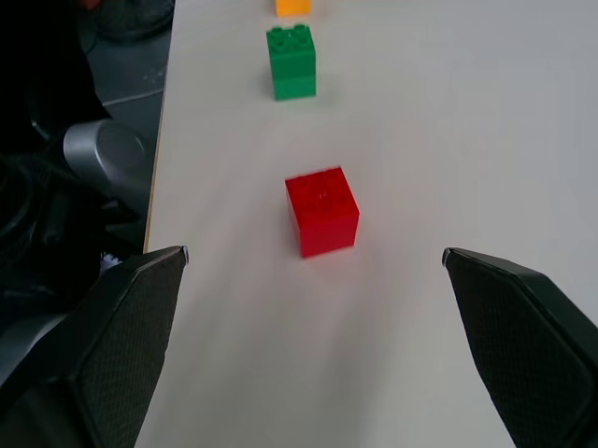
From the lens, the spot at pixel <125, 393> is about 0.06m away.
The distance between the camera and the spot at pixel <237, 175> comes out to 0.25m.
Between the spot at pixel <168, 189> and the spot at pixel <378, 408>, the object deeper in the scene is the spot at pixel <168, 189>.
